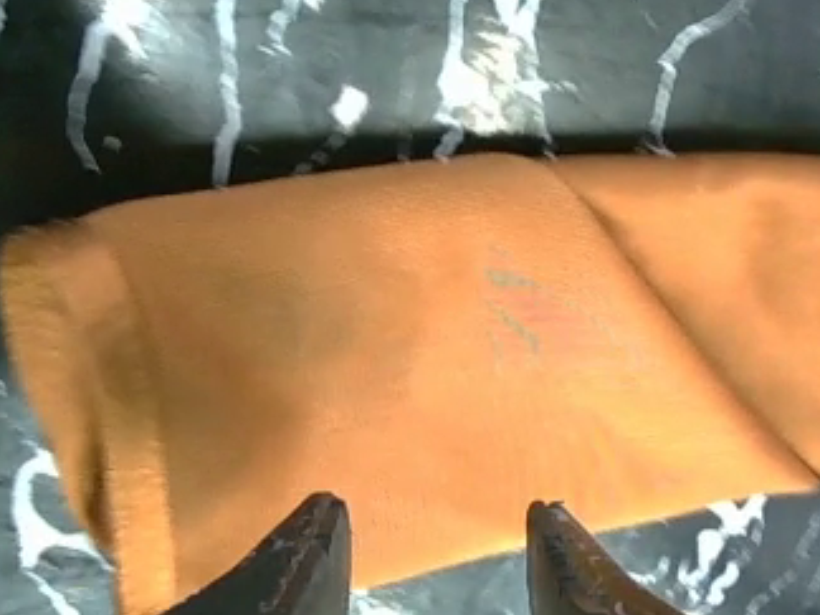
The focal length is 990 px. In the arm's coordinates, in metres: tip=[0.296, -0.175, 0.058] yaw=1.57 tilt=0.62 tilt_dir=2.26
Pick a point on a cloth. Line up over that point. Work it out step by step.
Cloth: pixel (631, 337)
Where the gripper would land: (369, 442)
Offset right in the picture ≈ 0.054 m
Offset up in the picture ≈ 0.009 m
Picture right, in the arm's axes = (cos(yaw), sin(yaw)) = (cos(1.57), sin(1.57)) = (0.001, 1.000)
Picture up, in the arm's axes = (-sin(yaw), cos(yaw)) = (-1.000, 0.001)
Move = offset right × picture right + offset up × picture up = 0.054 × (0.001, 1.000) + 0.009 × (-1.000, 0.001) = (-0.009, 0.054) m
Goal = tip + move = (0.296, -0.175) + (-0.009, 0.054) = (0.287, -0.121) m
Length of the move = √((-0.009)² + 0.054²) = 0.055 m
Already lined up (within 0.02 m)? 0.055 ≥ 0.02, so no
